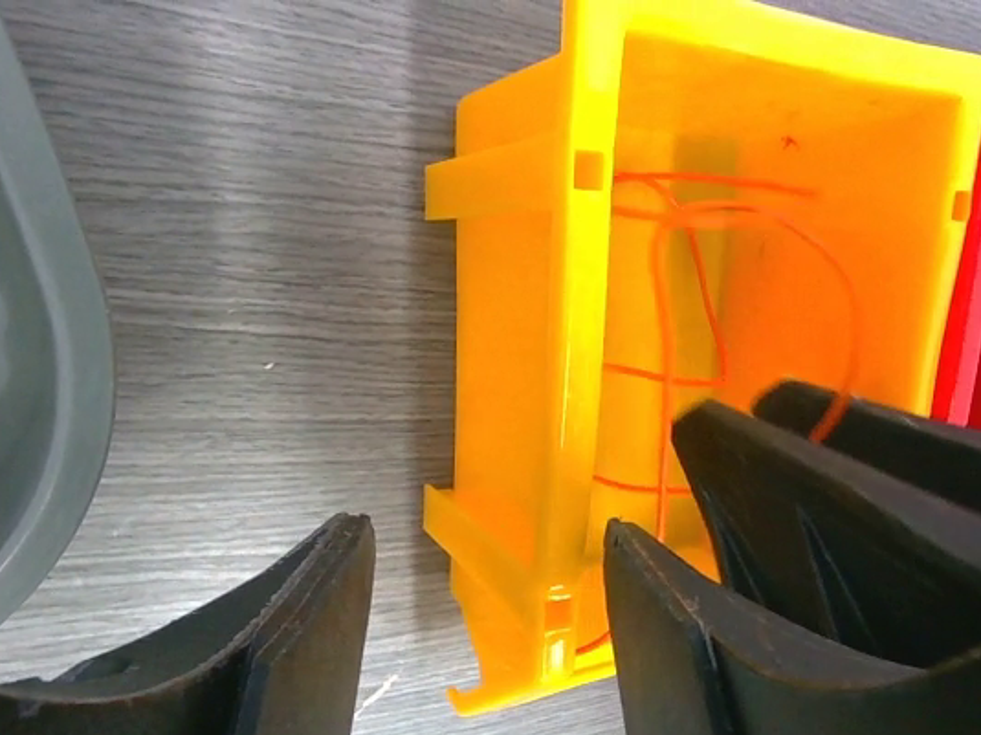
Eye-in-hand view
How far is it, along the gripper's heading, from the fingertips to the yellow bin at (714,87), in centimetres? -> ~8.8 cm
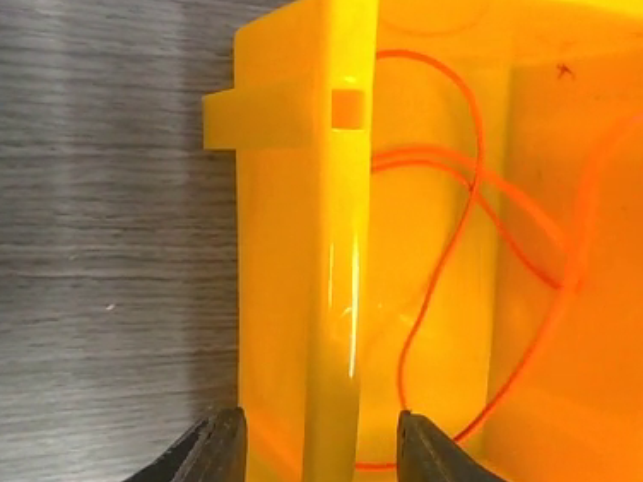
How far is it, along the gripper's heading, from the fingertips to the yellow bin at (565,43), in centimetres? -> ~9.2 cm
